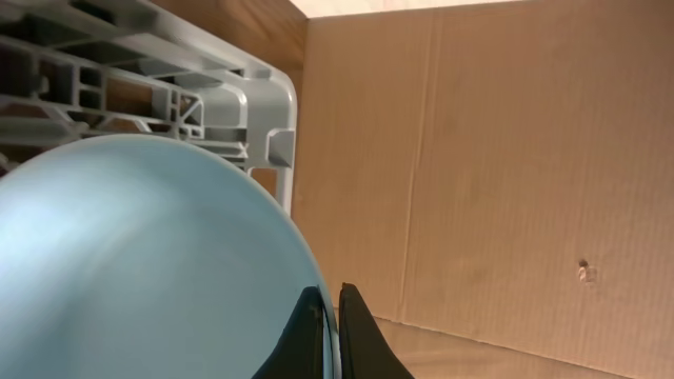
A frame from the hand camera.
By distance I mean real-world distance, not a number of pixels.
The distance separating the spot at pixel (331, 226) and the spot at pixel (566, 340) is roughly 30.3 centimeters.
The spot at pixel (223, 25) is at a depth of 32.2 centimeters.
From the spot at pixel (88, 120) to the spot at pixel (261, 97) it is 11.3 centimeters.
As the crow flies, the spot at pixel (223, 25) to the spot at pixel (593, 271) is 45.7 centimeters.
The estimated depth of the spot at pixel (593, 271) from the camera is 36.5 centimeters.
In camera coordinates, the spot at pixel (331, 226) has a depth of 47.1 centimeters.
